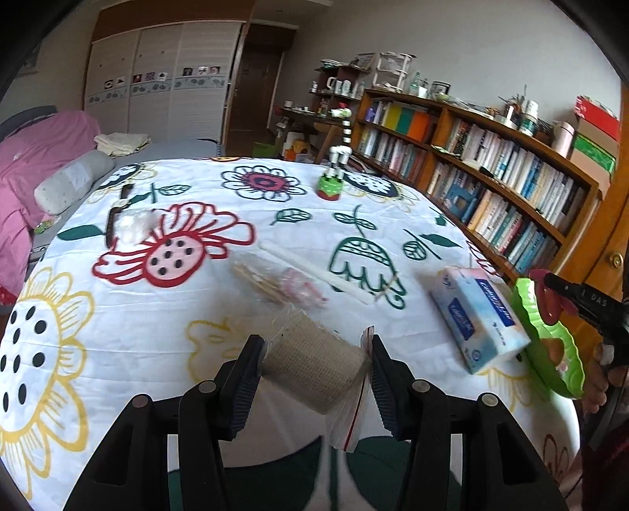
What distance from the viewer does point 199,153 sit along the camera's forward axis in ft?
4.953

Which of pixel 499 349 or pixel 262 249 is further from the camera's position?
pixel 262 249

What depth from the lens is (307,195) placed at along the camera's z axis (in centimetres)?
40.2

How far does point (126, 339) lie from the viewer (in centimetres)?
15.1

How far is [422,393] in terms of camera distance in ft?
0.234

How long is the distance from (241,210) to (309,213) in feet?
0.326

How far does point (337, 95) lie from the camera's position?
174.1cm

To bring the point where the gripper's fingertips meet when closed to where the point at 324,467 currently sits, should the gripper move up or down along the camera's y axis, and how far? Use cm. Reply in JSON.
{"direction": "down", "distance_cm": 9.4}

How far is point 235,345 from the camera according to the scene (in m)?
0.180

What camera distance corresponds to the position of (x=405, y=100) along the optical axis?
3.663ft

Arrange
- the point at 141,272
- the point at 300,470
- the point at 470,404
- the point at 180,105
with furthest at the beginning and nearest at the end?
the point at 180,105 > the point at 141,272 > the point at 300,470 > the point at 470,404

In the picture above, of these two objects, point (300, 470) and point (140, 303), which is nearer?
point (300, 470)

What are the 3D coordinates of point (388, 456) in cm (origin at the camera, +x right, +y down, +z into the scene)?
(5.4, 13.3, 13.8)

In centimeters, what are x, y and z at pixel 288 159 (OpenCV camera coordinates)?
(-32.2, -137.7, 259.5)

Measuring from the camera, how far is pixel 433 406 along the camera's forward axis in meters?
0.064

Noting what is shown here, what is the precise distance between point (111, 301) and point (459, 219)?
1225mm

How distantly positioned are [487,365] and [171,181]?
0.530 metres

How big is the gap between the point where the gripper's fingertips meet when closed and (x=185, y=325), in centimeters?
11.9

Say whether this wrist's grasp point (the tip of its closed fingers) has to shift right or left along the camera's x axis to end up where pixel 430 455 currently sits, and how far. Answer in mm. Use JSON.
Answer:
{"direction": "right", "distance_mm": 30}

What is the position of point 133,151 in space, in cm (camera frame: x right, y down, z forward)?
(-153.1, -105.7, 139.6)

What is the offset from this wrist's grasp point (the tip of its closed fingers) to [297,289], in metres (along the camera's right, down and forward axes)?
(-0.017, -0.023, 0.088)

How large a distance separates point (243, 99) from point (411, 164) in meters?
4.360

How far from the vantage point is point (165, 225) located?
10.21 inches

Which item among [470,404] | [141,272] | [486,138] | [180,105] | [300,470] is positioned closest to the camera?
[470,404]

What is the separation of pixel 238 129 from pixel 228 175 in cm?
450.2

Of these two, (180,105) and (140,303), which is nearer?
(140,303)

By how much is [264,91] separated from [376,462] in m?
5.544
